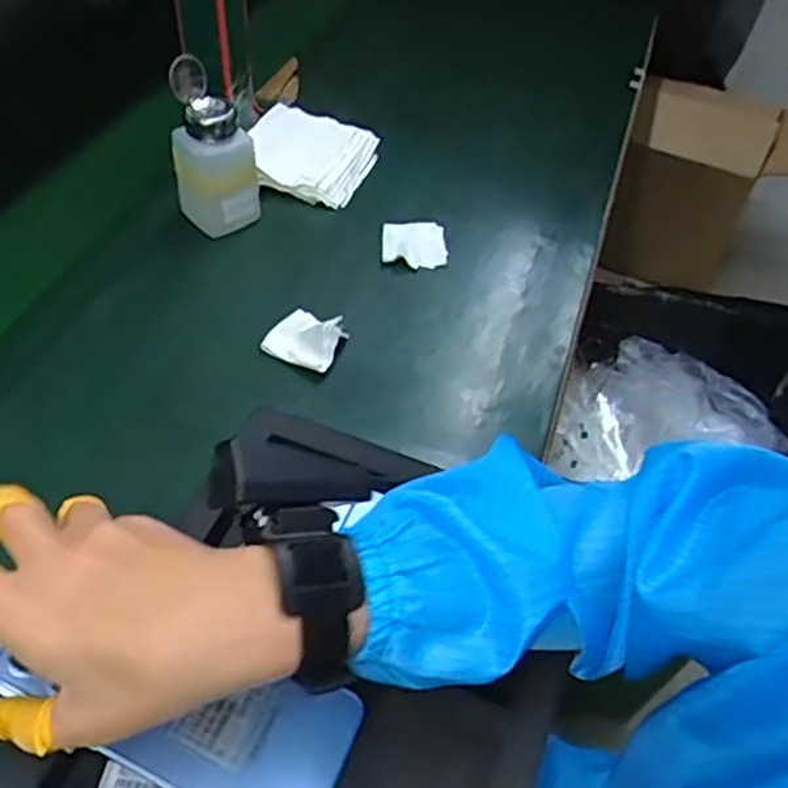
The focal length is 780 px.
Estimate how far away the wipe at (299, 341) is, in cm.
56.6
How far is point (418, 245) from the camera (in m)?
0.648
